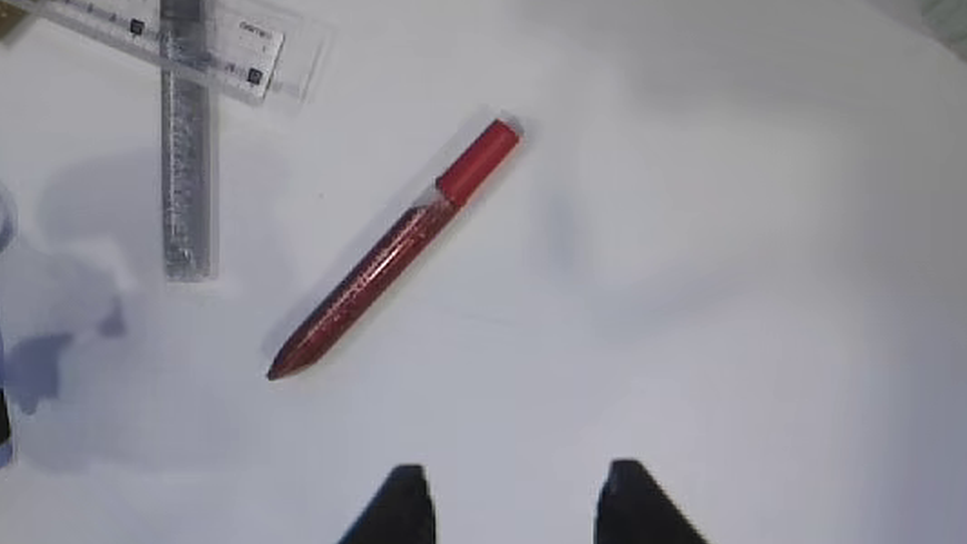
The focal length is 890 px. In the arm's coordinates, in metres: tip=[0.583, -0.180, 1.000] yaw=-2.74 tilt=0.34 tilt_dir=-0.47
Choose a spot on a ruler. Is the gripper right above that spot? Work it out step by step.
Ruler: at (267, 49)
Where the gripper would land: (625, 275)
Gap right in the picture: about -0.131 m
Gap up in the picture: about 0.080 m
Picture right, in the arm's axes = (cos(yaw), sin(yaw)) = (cos(-2.74), sin(-2.74)) = (-0.920, -0.391)
Picture up, in the arm's axes = (-sin(yaw), cos(yaw)) = (0.391, -0.920)
Move = gap right * picture right + gap up * picture up = -0.131 * (-0.920, -0.391) + 0.080 * (0.391, -0.920) = (0.152, -0.022) m
Goal = tip + move = (0.583, -0.180) + (0.152, -0.022) = (0.735, -0.202) m
Distance to move = sqrt(0.152^2 + (-0.022)^2) = 0.154 m
Lined up (within 0.02 m)? 0.154 >= 0.02, so no
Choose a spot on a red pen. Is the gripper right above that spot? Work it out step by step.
Red pen: at (456, 185)
Where the gripper would land: (625, 275)
Gap right in the picture: about -0.061 m
Gap up in the picture: about 0.031 m
Picture right, in the arm's axes = (cos(yaw), sin(yaw)) = (cos(-2.74), sin(-2.74)) = (-0.920, -0.391)
Picture up, in the arm's axes = (-sin(yaw), cos(yaw)) = (0.391, -0.920)
Move = gap right * picture right + gap up * picture up = -0.061 * (-0.920, -0.391) + 0.031 * (0.391, -0.920) = (0.068, -0.005) m
Goal = tip + move = (0.583, -0.180) + (0.068, -0.005) = (0.651, -0.185) m
Distance to move = sqrt(0.068^2 + (-0.005)^2) = 0.068 m
Lined up (within 0.02 m)? 0.068 >= 0.02, so no
